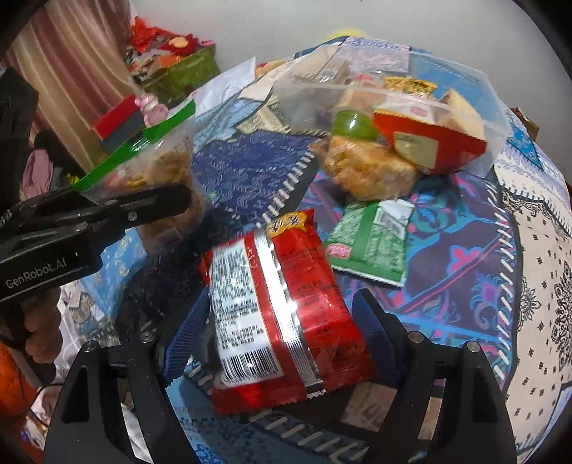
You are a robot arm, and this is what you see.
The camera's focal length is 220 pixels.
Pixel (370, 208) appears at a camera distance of 141 millimeters.
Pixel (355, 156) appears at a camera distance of 132 millimeters.
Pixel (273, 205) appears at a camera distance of 187 millimeters.
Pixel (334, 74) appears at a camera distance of 209 millimeters.
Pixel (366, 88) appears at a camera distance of 161 millimeters.
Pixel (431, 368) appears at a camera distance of 51 millimeters.
